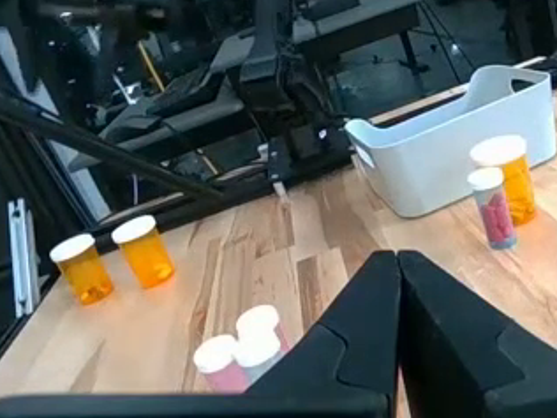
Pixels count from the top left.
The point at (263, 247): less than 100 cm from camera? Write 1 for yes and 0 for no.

1

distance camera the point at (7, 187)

74.7 cm.

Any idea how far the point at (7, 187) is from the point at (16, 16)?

28.7 cm.

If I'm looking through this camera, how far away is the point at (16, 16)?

51.9 cm.

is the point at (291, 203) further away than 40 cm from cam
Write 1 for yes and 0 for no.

1

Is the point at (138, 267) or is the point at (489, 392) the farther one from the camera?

The point at (138, 267).

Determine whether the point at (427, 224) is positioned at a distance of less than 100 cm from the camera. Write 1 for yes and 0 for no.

1

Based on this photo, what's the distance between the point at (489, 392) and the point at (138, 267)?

59.0 cm.

